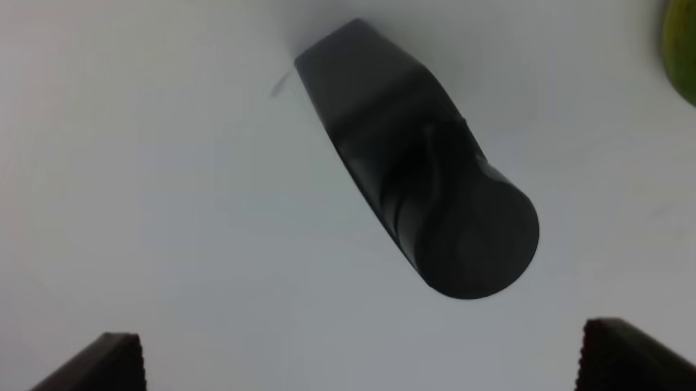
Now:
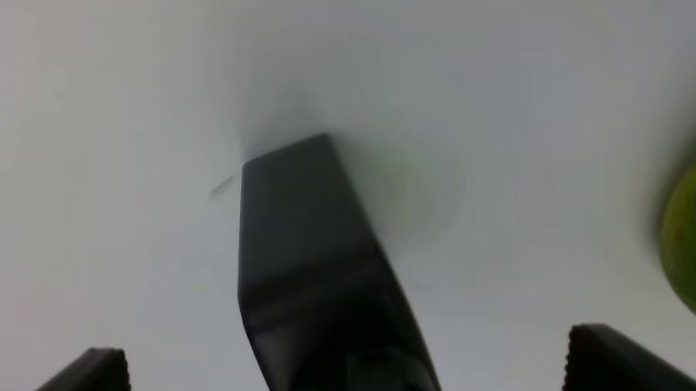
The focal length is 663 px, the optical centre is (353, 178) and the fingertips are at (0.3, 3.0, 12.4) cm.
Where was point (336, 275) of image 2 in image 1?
[400, 105]
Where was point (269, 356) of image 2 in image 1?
[361, 174]
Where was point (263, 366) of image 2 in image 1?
[358, 183]
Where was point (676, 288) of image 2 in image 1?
[680, 90]
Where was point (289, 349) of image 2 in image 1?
[375, 166]
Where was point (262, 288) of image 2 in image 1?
[345, 124]
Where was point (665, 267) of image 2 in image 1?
[669, 76]
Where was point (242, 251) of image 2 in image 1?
[320, 110]
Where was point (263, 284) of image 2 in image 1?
[345, 120]
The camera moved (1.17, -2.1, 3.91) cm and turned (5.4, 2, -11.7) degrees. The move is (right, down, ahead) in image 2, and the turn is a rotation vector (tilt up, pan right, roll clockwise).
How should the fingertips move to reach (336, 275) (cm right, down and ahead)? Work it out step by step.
In image 1: (400, 105)
Lens distortion: small
Corrected for the turn = (400, 105) rotated by (-5.4, -2, 11.7) degrees = (384, 176)
Parallax in y = 176 - 275 = -99 px
Pixels from centre = 176 - 178 = -2 px
Depth = (focal length * move down - pixels from centre * move ahead) / parallax = (663 * (-2.1) - (-2) * 3.91) / (-99) = (-1392.3 - (-7.82)) / (-99) = -1384.48 / (-99) = 14.0 cm
Right of the camera = (x - centre x) * depth / focal length = (336 - 353) * 14.0 / 663 = -0.4 cm
Down from the camera = (y - centre y) * depth / focal length = (275 - 178) * 14.0 / 663 = 2.0 cm
From the fingertips = (right, down, depth) - fingertips = (-0.4, 2.0, 14.0) - (0.3, 3.0, 12.4) = (-0.7, -1.0, 1.6) cm
Would the fingertips close on that exact spot? no
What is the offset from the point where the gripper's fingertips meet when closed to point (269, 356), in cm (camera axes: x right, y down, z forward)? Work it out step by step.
In image 1: (361, 174)
Lens distortion: small
Corrected for the turn = (361, 174) rotated by (-5.4, -2, 11.7) degrees = (332, 236)
Parallax in y = 236 - 356 = -120 px
Pixels from centre = 236 - 178 = 58 px
Depth = (focal length * move down - pixels from centre * move ahead) / parallax = (663 * (-2.1) - 58 * 3.91) / (-120) = (-1392.3 - 226.78) / (-120) = -1619.08 / (-120) = 13.5 cm
Right of the camera = (x - centre x) * depth / focal length = (269 - 353) * 13.5 / 663 = -1.7 cm
Down from the camera = (y - centre y) * depth / focal length = (356 - 178) * 13.5 / 663 = 3.6 cm
From the fingertips = (right, down, depth) - fingertips = (-1.7, 3.6, 13.5) - (0.3, 3.0, 12.4) = (-2.0, 0.6, 1.1) cm
Would the fingertips close on that exact spot? maybe
